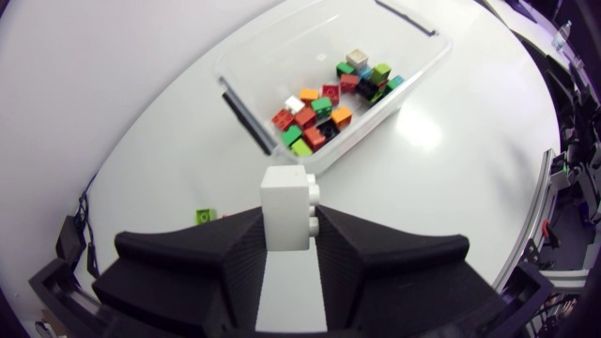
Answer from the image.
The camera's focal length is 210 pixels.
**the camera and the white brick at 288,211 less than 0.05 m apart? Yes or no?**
No.

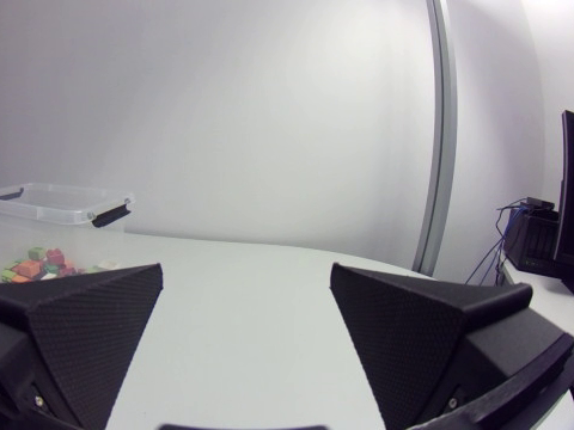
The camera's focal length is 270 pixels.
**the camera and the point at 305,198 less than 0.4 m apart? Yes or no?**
No.

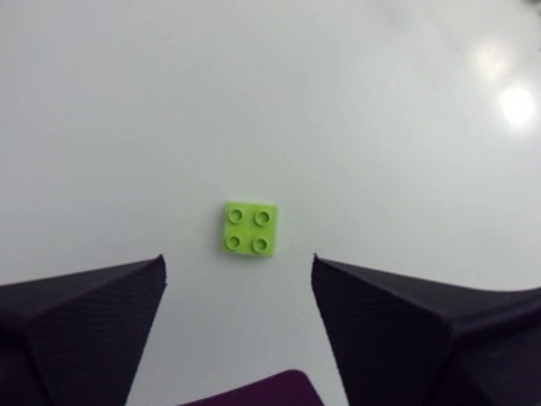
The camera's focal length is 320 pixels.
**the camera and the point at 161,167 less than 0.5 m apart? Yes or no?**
Yes.

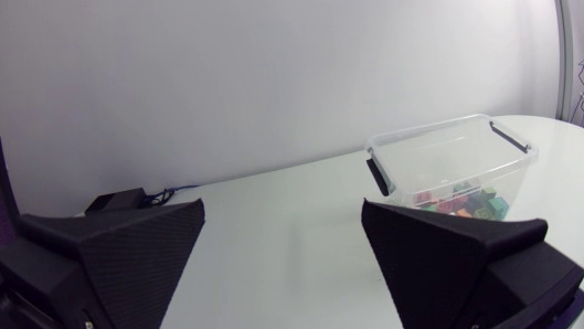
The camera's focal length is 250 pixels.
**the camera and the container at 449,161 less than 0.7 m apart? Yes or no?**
Yes.

